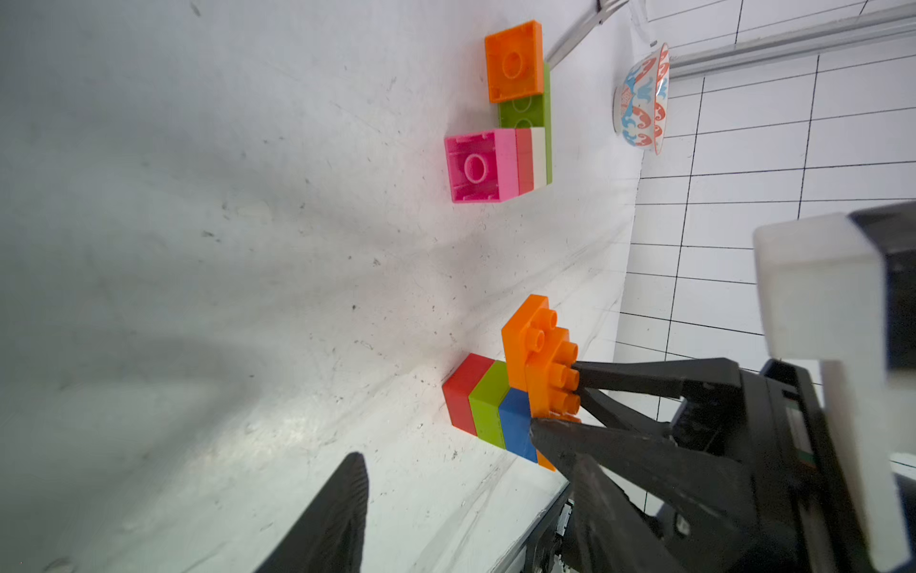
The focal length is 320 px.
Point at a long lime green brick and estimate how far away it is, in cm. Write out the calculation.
Position in the image: (526, 112)
Edge pixels: (499, 124), (551, 123)
Span in the image = sqrt((551 - 499)**2 + (124 - 123)**2) = 52 px
Physical span ~ 3.2 cm
Depth = focal length * physical span / span in the image = 320 * 3.2 / 52 = 19.7 cm
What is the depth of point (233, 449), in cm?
10.0
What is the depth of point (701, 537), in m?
0.106
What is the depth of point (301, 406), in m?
0.117
